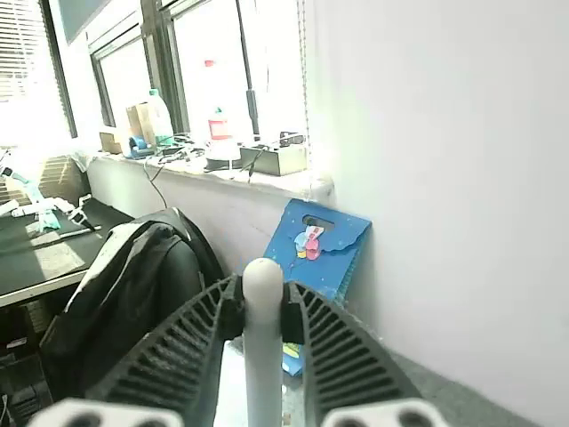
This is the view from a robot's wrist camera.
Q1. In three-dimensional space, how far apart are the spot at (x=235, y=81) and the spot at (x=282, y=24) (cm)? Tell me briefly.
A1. The distance is about 20.1cm.

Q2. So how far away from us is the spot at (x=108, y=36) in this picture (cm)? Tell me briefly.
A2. Looks like 194.0cm.

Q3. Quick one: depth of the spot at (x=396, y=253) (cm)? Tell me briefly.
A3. I'd say 61.2cm.

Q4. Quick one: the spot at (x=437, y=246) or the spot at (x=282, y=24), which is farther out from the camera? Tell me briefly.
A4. The spot at (x=282, y=24) is the more distant one.

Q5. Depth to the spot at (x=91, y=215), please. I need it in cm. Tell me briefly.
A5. The camera is 177.5cm from the spot at (x=91, y=215).

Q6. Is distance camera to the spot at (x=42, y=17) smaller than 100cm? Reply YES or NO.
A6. NO

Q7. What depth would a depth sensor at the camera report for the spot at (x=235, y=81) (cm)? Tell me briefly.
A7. Roughly 100.0cm from the viewpoint.

